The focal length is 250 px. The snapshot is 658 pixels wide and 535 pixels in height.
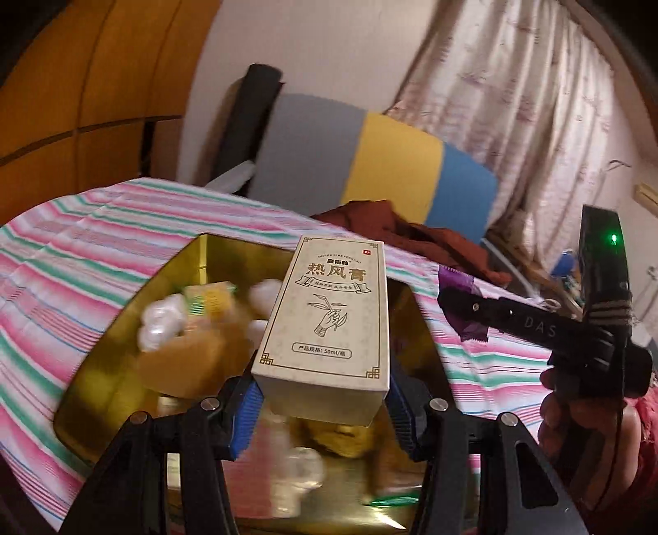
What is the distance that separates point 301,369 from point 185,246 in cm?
22.2

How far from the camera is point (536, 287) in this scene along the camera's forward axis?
3.514 feet

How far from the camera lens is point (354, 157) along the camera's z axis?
0.91m

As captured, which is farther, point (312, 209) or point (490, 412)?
point (312, 209)

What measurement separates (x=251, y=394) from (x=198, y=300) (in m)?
0.17

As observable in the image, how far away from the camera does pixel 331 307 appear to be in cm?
11.0

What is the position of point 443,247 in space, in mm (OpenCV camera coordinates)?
(346, -115, 667)

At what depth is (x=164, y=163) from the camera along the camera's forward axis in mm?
931

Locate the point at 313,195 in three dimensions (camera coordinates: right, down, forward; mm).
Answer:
(-38, -366, 960)

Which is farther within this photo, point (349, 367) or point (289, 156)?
point (289, 156)

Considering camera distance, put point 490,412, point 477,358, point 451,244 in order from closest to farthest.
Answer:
point 490,412
point 477,358
point 451,244

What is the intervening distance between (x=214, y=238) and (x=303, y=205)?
746 millimetres

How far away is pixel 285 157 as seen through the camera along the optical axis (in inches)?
35.07

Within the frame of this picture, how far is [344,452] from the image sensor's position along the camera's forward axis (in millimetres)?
143

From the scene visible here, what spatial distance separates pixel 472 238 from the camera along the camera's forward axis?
1.08m

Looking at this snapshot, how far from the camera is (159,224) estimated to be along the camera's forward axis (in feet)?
1.17

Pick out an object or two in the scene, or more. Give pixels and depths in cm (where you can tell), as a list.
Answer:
- purple packet (473, 329): 16.5 cm
- gold tin (123, 312): 15.0 cm
- striped tablecloth (61, 280)

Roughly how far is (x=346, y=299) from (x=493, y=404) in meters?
0.27
